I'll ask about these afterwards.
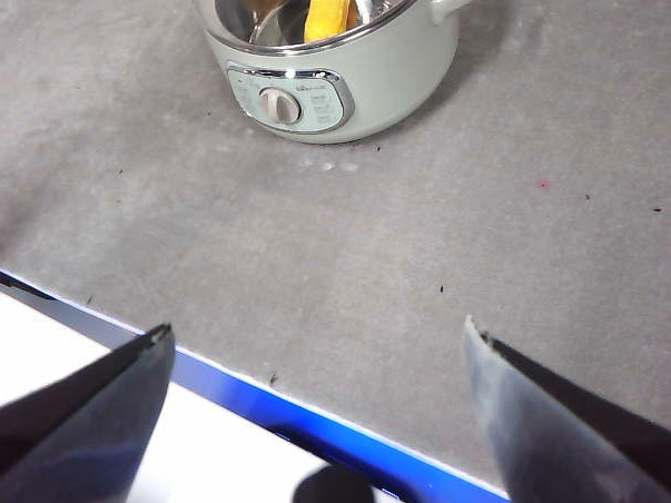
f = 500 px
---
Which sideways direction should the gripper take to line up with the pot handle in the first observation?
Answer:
Right
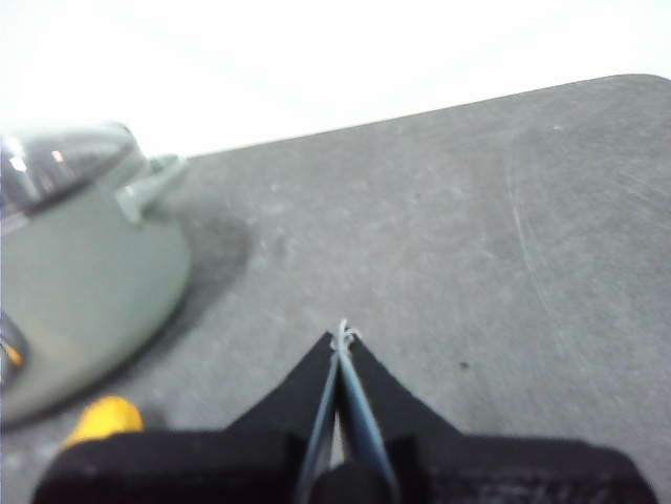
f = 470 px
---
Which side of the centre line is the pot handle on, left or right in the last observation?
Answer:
Left
